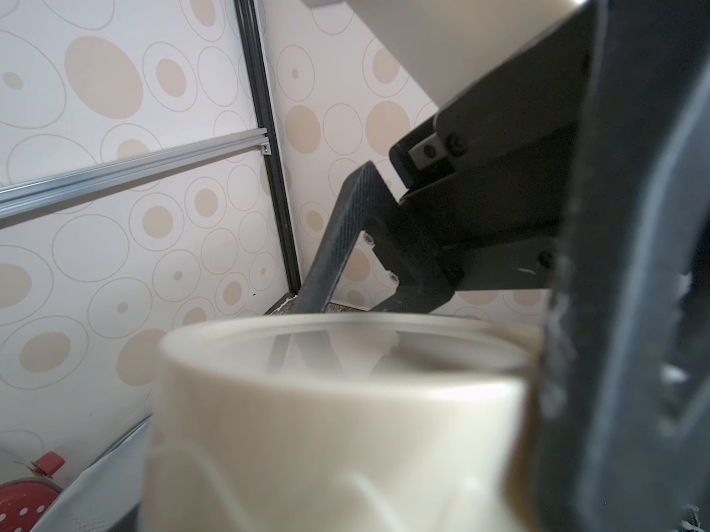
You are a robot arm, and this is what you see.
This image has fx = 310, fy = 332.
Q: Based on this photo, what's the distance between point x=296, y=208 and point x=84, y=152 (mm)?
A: 467 millimetres
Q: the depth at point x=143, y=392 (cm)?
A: 63.0 centimetres
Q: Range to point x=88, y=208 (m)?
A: 0.507 metres
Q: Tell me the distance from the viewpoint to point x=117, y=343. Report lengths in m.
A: 0.575 metres
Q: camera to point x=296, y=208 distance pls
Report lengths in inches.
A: 34.8 inches
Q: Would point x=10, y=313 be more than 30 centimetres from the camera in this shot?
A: yes
